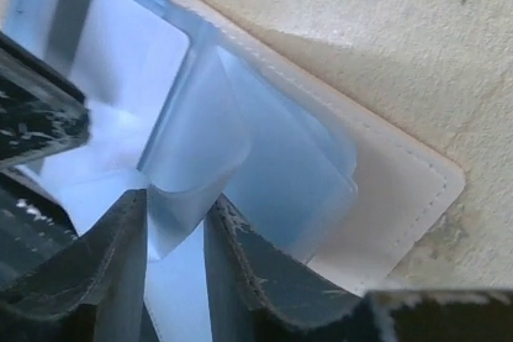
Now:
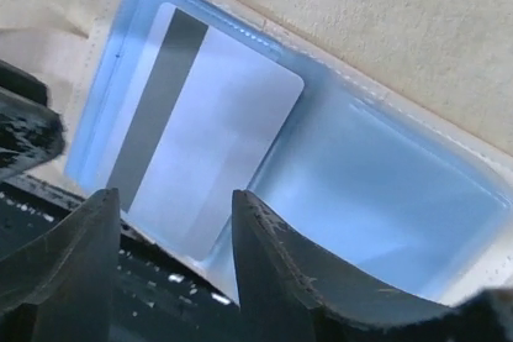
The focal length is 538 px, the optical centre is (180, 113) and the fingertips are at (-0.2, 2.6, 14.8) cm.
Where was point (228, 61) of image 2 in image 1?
[118, 16]
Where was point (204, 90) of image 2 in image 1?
[96, 46]
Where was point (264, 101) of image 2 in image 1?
[153, 58]
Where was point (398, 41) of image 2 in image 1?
[292, 1]
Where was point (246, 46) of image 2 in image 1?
[134, 1]
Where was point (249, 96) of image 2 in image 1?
[139, 53]
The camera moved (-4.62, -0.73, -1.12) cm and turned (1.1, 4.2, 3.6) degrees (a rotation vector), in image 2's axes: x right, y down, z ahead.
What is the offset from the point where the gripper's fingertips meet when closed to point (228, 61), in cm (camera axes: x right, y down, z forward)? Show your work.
In image 1: (118, 16)
Lens distortion: small
Without the rotation = (118, 16) rotated by (-1.1, -4.2, -3.6) degrees = (72, 31)
Parallax in x = 72 - 228 = -156 px
Pixels from centre = 72 - 180 = -108 px
Depth = (focal length * move right - pixels from centre * move ahead) / parallax = (538 * (-4.62) - (-108) * (-1.12)) / (-156) = (-2485.56 - 120.96) / (-156) = -2606.52 / (-156) = 16.7 cm
Right of the camera = (x - centre x) * depth / focal length = (228 - 180) * 16.7 / 538 = 1.5 cm
Down from the camera = (y - centre y) * depth / focal length = (61 - 113) * 16.7 / 538 = -1.6 cm
Offset = (right, down, depth) - fingertips = (1.5, -1.6, 16.7) - (-0.2, 2.6, 14.8) = (1.7, -4.2, 1.9) cm
Would closing now pinch that exact spot? no
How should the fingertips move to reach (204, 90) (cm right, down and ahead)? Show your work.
In image 1: (96, 46)
Lens distortion: small
Without the rotation = (96, 46) rotated by (-1.1, -4.2, -3.6) degrees = (52, 62)
Parallax in x = 52 - 204 = -152 px
Pixels from centre = 52 - 180 = -128 px
Depth = (focal length * move right - pixels from centre * move ahead) / parallax = (538 * (-4.62) - (-128) * (-1.12)) / (-152) = (-2485.56 - 143.36) / (-152) = -2628.92 / (-152) = 17.3 cm
Right of the camera = (x - centre x) * depth / focal length = (204 - 180) * 17.3 / 538 = 0.8 cm
Down from the camera = (y - centre y) * depth / focal length = (90 - 113) * 17.3 / 538 = -0.7 cm
Offset = (right, down, depth) - fingertips = (0.8, -0.7, 17.3) - (-0.2, 2.6, 14.8) = (1.0, -3.3, 2.5) cm
Would closing now pinch that exact spot? no
